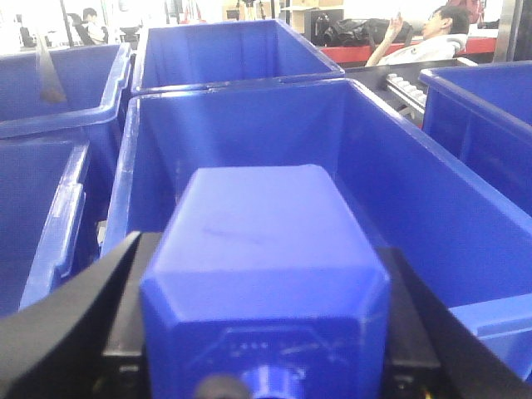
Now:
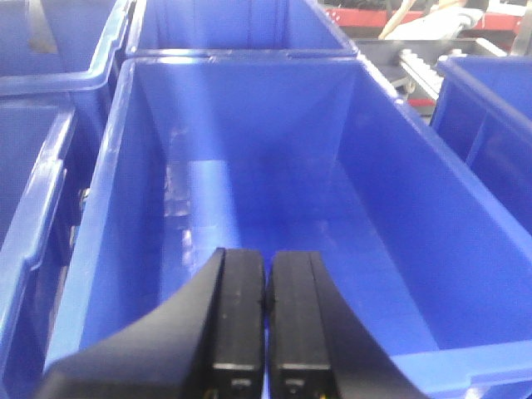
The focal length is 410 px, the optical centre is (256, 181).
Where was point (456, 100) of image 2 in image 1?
[441, 107]
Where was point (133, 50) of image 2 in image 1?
[138, 89]
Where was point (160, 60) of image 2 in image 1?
[163, 95]
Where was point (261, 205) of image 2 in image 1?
hidden
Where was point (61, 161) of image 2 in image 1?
[80, 185]
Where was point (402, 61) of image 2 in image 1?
[389, 84]
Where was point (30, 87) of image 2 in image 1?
[47, 125]
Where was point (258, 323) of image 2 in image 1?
moved
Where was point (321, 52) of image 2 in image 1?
[311, 76]
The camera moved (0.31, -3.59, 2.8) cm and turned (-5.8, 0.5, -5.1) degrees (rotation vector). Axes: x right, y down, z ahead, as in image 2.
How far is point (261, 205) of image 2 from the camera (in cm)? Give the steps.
In image 1: hidden, so can't triangulate
Depth by eye: about 59.1 cm
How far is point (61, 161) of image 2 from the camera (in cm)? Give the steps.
In image 1: (80, 185)
Lens distortion: small
With the camera's turn undone = (80, 185) rotated by (5.8, -0.5, 5.1) degrees = (77, 127)
Disparity in y = 127 - 161 = -34 px
Pixels from centre = 127 - 181 = -54 px
Depth = (focal length * move down - pixels from centre * move ahead) / disparity = (410 * (-3.59) - (-54) * 2.8) / (-34) = (-1471.9 - (-151.2)) / (-34) = -1320.7 / (-34) = 38.8 cm
